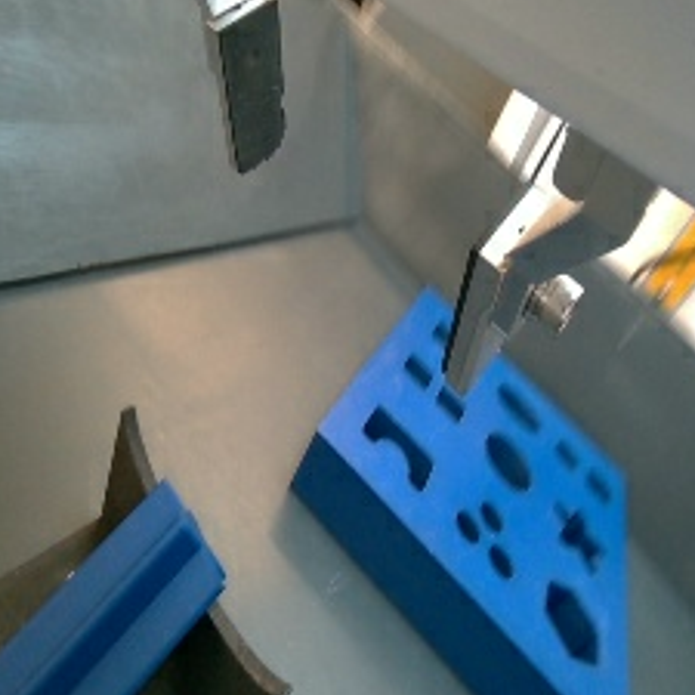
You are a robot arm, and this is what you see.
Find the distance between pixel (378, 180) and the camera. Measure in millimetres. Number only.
611
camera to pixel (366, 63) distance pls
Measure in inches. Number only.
24.0
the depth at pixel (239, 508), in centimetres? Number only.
31.2
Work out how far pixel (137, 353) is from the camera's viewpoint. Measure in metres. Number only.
0.341
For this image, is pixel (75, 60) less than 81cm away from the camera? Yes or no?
yes
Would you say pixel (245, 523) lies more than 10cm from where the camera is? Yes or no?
yes
